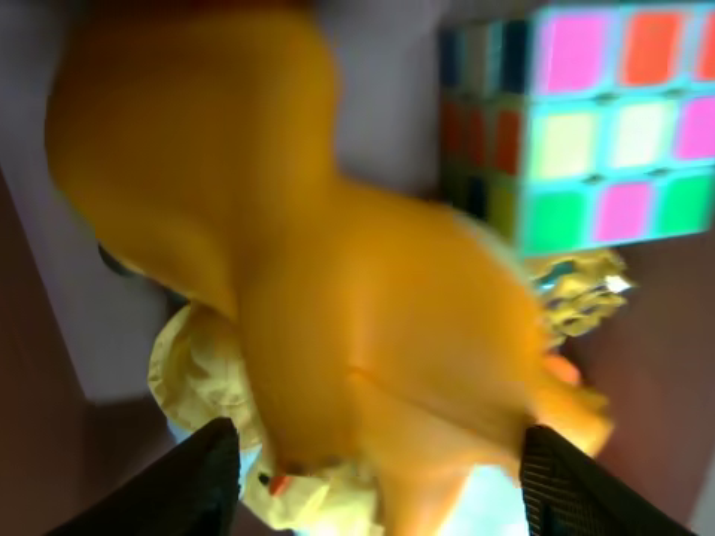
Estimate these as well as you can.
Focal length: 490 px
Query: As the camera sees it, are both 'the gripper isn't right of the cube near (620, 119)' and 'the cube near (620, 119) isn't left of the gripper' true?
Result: Yes.
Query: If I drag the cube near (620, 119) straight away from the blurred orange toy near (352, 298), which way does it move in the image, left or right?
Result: Right.
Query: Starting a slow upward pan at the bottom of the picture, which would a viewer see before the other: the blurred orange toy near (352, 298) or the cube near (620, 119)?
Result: The blurred orange toy.
